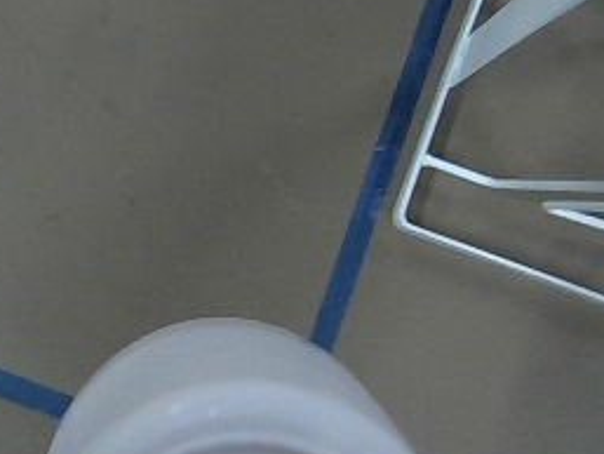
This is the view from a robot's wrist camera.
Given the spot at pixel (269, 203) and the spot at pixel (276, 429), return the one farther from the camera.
spot at pixel (269, 203)

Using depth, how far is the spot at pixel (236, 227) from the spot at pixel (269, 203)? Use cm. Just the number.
1.6

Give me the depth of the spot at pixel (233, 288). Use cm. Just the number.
42.5

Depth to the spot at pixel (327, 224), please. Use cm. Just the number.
42.9

